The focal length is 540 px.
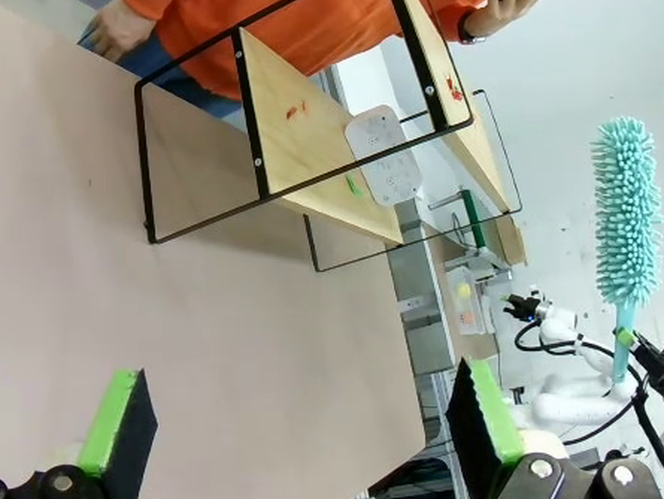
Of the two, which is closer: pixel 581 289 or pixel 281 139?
pixel 281 139

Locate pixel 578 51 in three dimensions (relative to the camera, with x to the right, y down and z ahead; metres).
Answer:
(1.277, -1.004, 2.452)

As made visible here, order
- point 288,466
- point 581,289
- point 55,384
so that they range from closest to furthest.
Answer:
point 55,384 < point 288,466 < point 581,289

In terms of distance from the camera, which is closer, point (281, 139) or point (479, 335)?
point (281, 139)

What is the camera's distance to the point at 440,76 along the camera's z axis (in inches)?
17.75

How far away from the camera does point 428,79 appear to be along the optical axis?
0.42 m

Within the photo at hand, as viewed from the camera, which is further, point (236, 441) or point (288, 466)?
point (288, 466)

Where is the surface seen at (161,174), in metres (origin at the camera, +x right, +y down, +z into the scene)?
(-0.197, -0.088, 0.599)

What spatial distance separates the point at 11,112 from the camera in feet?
1.36

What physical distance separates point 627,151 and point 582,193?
230.7 cm

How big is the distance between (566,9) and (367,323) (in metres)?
1.97

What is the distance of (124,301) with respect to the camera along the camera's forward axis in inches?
19.15

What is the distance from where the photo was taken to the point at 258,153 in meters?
0.49

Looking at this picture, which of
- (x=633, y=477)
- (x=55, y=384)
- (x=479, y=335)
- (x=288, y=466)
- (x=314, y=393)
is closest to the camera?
(x=633, y=477)

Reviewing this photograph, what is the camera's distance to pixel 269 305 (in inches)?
28.70

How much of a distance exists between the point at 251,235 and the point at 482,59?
2.10m

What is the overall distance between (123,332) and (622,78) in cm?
306.1

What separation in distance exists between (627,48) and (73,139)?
9.338 ft

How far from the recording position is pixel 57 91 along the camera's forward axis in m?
0.47

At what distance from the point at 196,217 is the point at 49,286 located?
24.8 cm

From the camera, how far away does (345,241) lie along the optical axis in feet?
3.47

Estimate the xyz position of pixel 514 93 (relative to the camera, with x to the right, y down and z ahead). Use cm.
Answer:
(98.7, -83.1, 270.9)

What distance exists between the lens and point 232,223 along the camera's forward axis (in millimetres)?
708
